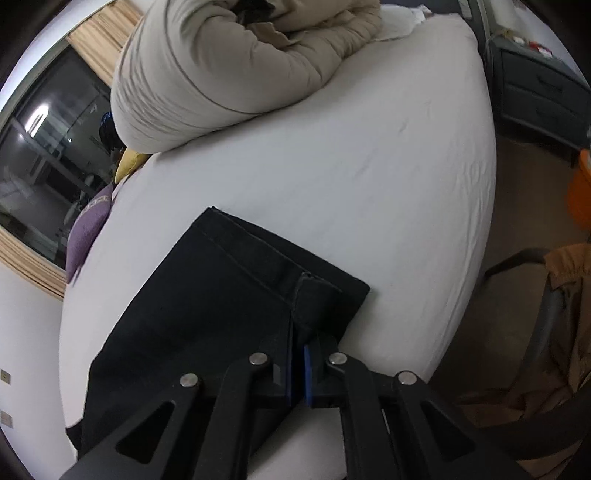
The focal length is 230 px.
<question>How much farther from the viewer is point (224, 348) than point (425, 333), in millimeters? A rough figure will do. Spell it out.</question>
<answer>forty-two millimetres</answer>
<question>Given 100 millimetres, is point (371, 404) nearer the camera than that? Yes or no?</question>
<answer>yes</answer>
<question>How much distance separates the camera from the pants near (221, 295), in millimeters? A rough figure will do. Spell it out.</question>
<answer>one hundred fifty-one millimetres</answer>
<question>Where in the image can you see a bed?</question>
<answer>(369, 166)</answer>
